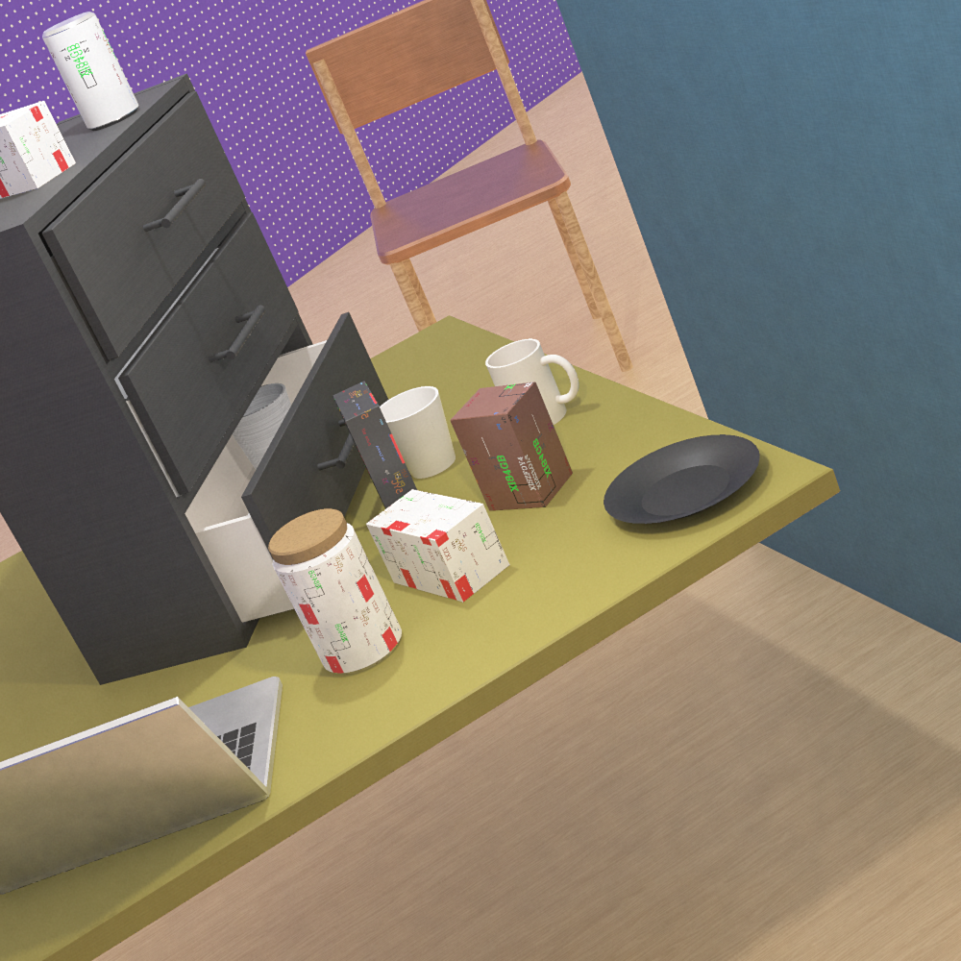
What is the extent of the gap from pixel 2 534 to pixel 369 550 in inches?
104.64

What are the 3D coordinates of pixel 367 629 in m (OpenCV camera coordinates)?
(-0.112, 0.149, 1.670)

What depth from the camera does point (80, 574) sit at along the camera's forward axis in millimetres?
1817

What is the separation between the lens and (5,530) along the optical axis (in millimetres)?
4361

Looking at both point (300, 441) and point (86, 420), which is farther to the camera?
point (300, 441)

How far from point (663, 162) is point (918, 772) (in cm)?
93.8

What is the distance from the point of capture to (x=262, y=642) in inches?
71.97

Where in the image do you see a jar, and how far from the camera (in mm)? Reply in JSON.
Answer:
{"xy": [334, 591], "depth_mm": 1645}

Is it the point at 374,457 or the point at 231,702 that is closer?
the point at 231,702

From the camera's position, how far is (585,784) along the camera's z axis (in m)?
2.461

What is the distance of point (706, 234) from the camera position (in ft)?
8.062

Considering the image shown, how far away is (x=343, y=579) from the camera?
164.6 cm

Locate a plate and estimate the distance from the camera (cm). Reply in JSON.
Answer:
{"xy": [681, 479], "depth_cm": 178.0}

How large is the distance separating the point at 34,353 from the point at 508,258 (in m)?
3.143

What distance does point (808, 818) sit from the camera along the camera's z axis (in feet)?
7.258

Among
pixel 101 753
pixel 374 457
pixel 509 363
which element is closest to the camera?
pixel 101 753

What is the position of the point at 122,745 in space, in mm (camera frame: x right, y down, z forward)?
(-304, 225, 1428)

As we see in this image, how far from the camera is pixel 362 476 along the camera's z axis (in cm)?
212.5

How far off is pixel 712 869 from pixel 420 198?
2060 millimetres
